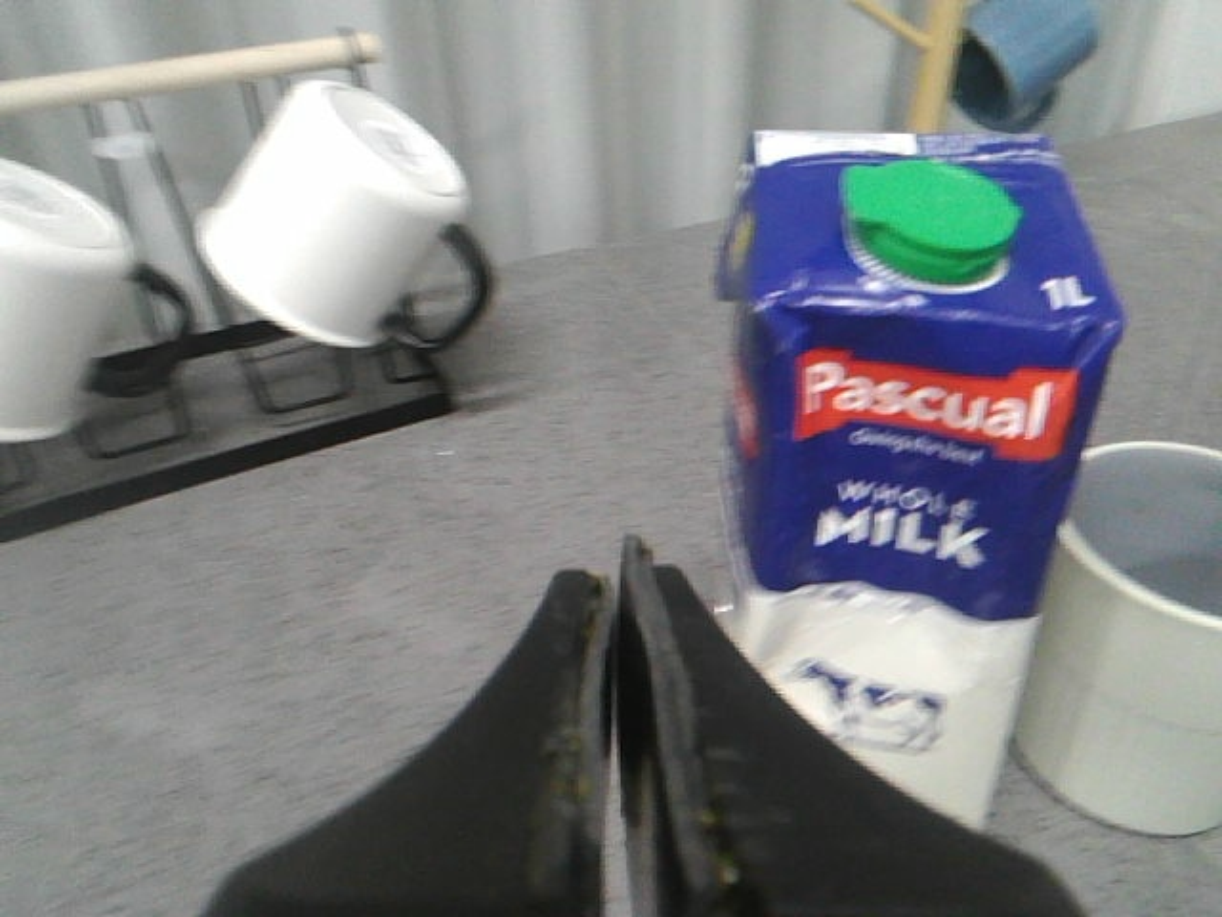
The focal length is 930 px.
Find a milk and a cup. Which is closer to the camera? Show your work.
Milk: pixel (915, 480), depth ≈ 19.9 cm
Cup: pixel (1131, 640), depth ≈ 24.3 cm
Compare the depths: 19.9 < 24.3
Closer: milk
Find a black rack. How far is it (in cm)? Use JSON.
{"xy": [231, 409], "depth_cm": 50.2}
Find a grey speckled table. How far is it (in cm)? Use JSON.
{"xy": [346, 575], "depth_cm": 40.0}
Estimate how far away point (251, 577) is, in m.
0.401
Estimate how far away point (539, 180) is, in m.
0.667
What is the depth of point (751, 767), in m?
0.072
